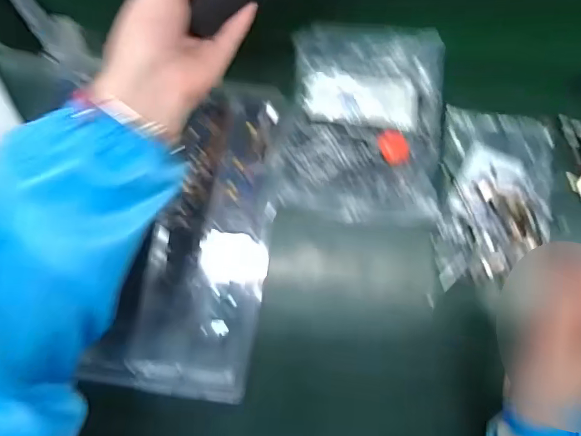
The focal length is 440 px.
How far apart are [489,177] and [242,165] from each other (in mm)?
231

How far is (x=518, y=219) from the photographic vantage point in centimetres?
40.7

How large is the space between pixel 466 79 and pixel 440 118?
0.245 meters

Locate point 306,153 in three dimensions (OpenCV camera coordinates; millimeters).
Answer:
(15, -60, 408)

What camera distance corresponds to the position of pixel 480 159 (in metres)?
0.415

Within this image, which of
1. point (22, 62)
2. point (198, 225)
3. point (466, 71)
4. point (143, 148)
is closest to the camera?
point (143, 148)

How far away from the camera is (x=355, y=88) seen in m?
0.397

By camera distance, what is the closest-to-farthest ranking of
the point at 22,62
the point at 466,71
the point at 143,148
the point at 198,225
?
the point at 143,148 < the point at 198,225 < the point at 22,62 < the point at 466,71

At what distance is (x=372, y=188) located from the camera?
398mm

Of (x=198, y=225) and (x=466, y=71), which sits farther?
(x=466, y=71)

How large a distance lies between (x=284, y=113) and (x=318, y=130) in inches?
1.42

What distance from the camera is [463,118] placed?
1.382 feet

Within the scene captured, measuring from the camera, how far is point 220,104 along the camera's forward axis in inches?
16.02

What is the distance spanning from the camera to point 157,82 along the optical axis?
24.7 cm

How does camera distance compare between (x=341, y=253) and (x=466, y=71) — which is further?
(x=466, y=71)

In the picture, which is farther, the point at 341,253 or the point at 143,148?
the point at 341,253

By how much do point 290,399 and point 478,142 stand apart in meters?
0.300

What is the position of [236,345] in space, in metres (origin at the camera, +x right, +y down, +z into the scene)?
(-0.046, 0.109, 0.377)

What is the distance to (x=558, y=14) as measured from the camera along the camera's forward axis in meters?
0.525

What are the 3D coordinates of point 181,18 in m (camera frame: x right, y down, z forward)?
(-0.066, -0.121, 0.264)

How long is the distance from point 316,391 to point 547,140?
32.3 centimetres

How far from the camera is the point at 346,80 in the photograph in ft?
1.302

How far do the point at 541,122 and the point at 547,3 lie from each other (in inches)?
8.49
